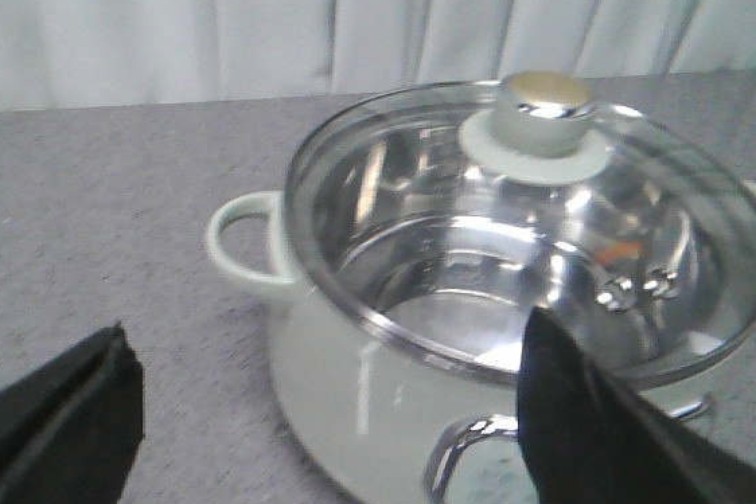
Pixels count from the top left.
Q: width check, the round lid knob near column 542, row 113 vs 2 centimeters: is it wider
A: yep
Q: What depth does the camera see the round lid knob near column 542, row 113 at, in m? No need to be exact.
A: ~0.29 meters
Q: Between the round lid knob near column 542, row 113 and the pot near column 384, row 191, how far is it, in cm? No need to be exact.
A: ~14 centimeters
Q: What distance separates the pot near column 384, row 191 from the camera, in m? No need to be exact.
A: ~0.41 meters
